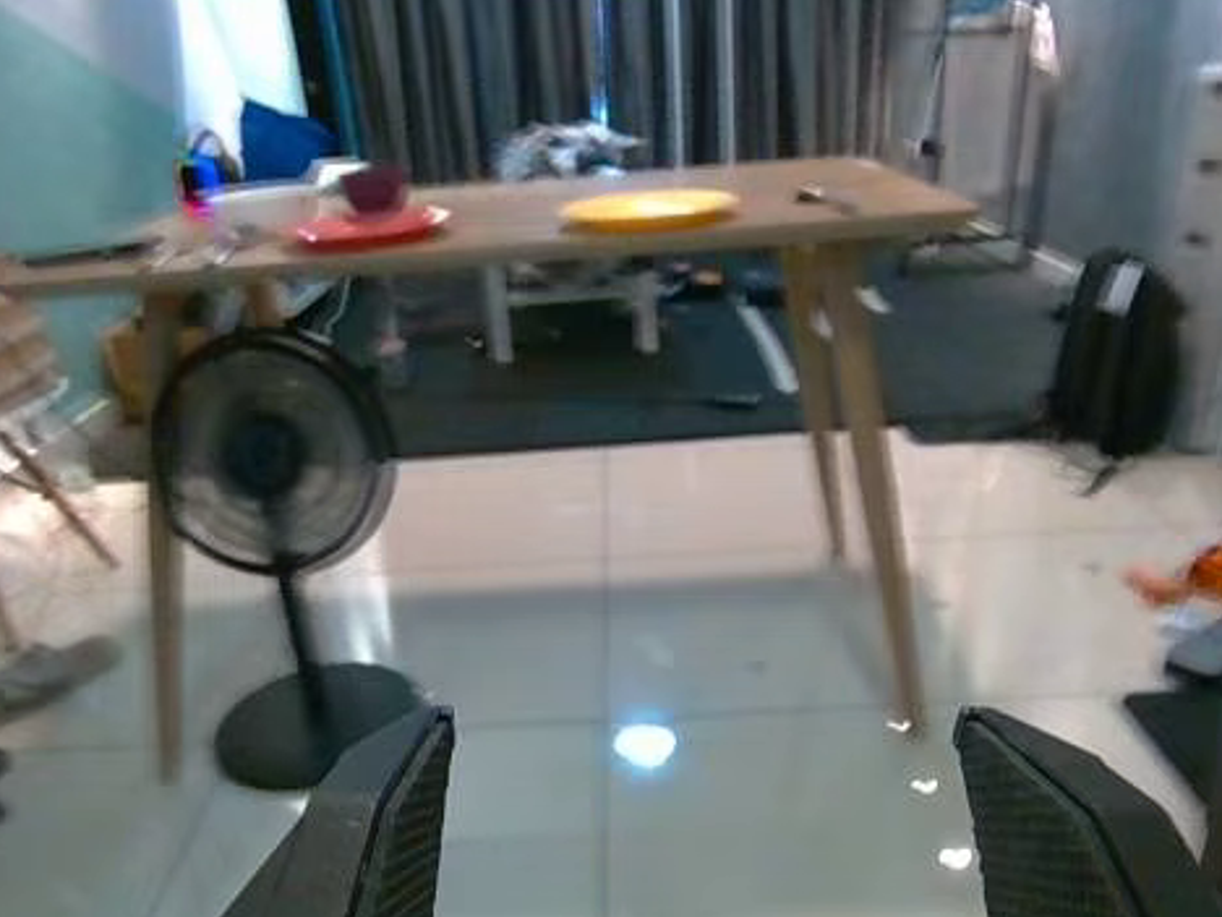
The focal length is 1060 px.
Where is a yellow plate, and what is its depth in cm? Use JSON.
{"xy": [648, 207], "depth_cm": 108.6}
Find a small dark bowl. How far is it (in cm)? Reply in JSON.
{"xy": [377, 184], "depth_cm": 122.5}
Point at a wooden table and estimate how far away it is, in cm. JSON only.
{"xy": [852, 212], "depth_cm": 105.6}
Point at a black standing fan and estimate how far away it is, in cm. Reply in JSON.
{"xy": [283, 502], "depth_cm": 127.8}
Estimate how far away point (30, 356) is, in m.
1.713
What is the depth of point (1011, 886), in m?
0.097
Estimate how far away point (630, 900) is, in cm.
111.9
